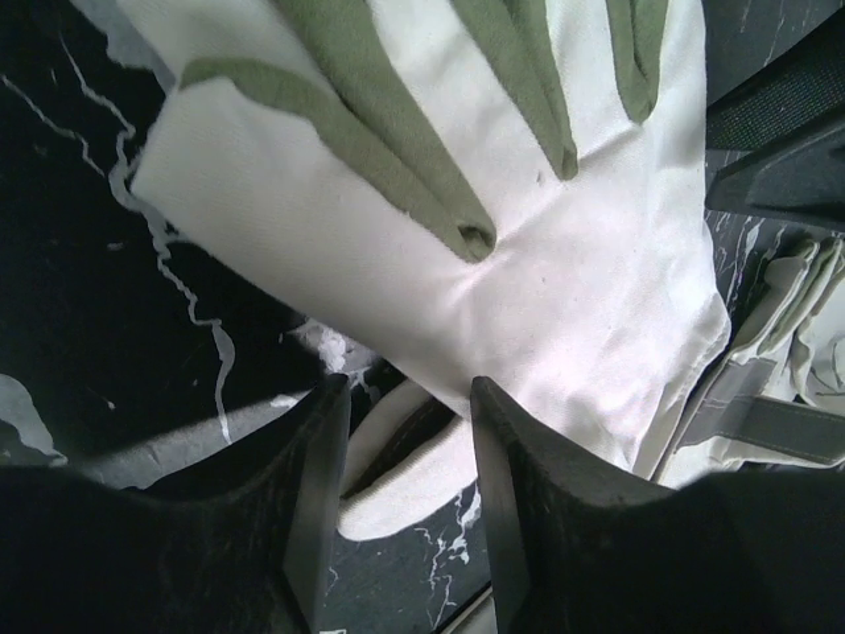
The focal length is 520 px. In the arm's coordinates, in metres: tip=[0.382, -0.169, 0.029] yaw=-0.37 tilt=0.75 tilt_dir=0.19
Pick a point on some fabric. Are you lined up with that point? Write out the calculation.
Fabric: at (590, 311)
Where the gripper would land if lowered straight down: (409, 386)
Error right in the image ≈ 0.072 m
Error up in the image ≈ 0.004 m
Image right, in the arm's axes = (cos(yaw), sin(yaw)) = (cos(-0.37), sin(-0.37)) = (0.932, -0.362)
Image up, in the arm's axes = (-sin(yaw), cos(yaw)) = (0.362, 0.932)
Move = error right · image right + error up · image up = 0.072 · (0.932, -0.362) + 0.004 · (0.362, 0.932) = (0.069, -0.022) m
New position = tip + move = (0.382, -0.169) + (0.069, -0.022) = (0.451, -0.191) m
Length of the move = √(0.069² + (-0.022)²) = 0.072 m
Lined up (within 0.02 m)? 0.072 ≥ 0.02, so no
